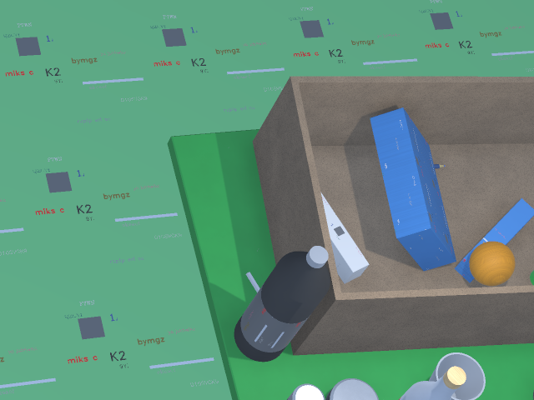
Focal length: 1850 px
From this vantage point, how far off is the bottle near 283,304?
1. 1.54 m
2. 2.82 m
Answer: 2
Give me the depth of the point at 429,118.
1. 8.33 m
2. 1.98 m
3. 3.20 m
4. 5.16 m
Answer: 3
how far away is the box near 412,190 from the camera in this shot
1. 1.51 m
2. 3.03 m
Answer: 2
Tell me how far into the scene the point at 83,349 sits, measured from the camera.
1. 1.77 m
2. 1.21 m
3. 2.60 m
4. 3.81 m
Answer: 4
